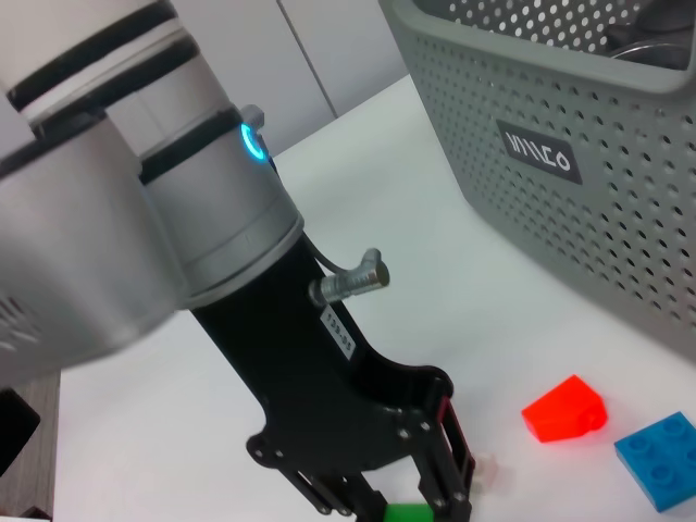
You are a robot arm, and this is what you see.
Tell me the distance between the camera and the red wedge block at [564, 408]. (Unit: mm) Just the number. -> 294
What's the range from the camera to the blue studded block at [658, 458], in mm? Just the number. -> 265
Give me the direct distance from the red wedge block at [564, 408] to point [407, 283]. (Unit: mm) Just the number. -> 157
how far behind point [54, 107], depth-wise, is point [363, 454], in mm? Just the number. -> 68
